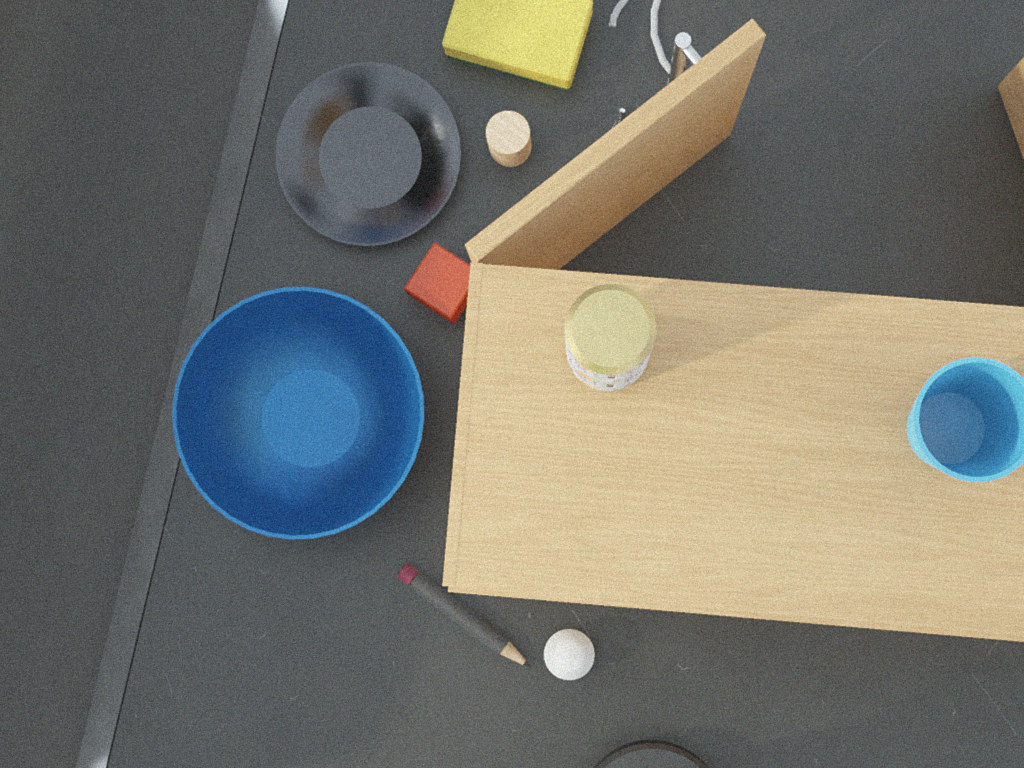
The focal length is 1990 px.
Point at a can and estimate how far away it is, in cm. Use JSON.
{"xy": [609, 336], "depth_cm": 114.5}
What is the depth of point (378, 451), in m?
1.59
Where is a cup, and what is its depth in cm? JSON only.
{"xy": [970, 420], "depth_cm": 126.3}
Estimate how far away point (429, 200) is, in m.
1.60
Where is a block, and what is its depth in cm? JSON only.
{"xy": [441, 283], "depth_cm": 156.9}
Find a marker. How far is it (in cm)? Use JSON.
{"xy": [459, 613], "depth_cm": 157.8}
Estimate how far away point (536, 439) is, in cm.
127.6
